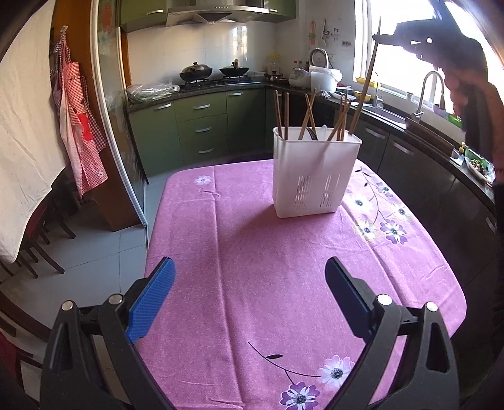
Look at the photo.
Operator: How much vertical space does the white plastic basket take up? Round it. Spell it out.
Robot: Six inches
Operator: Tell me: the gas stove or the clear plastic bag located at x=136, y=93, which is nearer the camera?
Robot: The clear plastic bag
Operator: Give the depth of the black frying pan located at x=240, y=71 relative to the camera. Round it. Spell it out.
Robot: Sixty-three inches
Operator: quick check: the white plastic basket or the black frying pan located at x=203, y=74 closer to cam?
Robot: The white plastic basket
